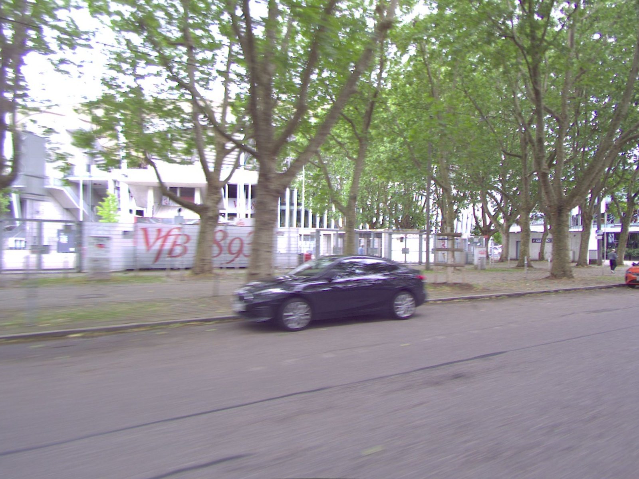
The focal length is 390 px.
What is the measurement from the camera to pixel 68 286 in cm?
1254

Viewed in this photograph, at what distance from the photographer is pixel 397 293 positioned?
8793 mm

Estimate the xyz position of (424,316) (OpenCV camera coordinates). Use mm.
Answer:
(2316, 1634, 8665)

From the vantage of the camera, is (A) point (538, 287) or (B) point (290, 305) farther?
(A) point (538, 287)

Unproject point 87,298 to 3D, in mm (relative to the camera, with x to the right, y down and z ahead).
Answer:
(-6052, 1484, 10221)

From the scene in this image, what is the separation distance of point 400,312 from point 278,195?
484cm

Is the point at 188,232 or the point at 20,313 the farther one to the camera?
the point at 188,232

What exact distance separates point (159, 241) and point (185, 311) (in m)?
14.6

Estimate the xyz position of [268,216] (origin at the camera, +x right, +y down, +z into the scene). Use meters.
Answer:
(-1.45, -0.62, 11.19)

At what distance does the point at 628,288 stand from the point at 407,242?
2319 cm

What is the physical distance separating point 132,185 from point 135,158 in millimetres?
45310

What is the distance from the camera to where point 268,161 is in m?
11.1

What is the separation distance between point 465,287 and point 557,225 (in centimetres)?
851

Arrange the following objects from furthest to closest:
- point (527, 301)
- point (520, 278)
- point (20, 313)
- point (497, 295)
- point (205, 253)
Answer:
point (520, 278)
point (205, 253)
point (497, 295)
point (527, 301)
point (20, 313)

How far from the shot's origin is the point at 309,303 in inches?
302

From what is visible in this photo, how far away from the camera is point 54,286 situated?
1243 centimetres

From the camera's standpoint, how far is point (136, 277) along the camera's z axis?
15.1 m

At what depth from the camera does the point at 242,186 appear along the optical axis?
7586cm

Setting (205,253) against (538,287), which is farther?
(205,253)

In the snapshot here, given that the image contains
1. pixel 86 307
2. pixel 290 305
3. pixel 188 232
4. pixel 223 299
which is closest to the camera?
pixel 290 305

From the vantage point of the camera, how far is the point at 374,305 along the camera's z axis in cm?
846

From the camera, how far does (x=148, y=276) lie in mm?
15599

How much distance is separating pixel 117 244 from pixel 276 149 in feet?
45.7
